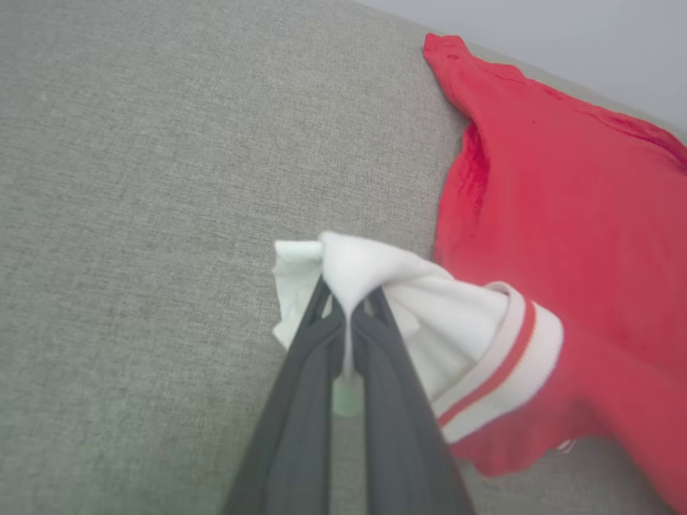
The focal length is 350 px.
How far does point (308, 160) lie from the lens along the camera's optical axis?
0.198 metres

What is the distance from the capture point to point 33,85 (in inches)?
7.24

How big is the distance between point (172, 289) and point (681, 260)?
1.078 ft

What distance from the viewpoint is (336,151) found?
0.206 meters

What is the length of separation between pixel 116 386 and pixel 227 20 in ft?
0.829

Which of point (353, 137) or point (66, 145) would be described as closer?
point (66, 145)

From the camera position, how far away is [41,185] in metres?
0.158

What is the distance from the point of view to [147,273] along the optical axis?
152 mm

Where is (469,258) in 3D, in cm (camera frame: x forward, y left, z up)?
(18.5, -6.7, 0.0)

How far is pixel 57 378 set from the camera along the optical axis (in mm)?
130

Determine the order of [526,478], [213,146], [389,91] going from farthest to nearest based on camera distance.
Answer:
[389,91] → [213,146] → [526,478]

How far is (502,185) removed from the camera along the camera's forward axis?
0.702ft

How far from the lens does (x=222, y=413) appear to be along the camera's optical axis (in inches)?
5.44

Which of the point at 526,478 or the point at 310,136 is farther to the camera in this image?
the point at 310,136

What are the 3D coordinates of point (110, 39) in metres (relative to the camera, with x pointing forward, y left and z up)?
(0.214, 0.145, 0.136)

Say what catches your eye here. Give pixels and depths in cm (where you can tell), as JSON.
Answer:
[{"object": "bunched white sleeve", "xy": [406, 300]}, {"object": "white wall", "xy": [620, 42], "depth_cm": 47.8}]

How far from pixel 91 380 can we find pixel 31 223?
0.244ft

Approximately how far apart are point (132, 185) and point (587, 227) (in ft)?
0.885
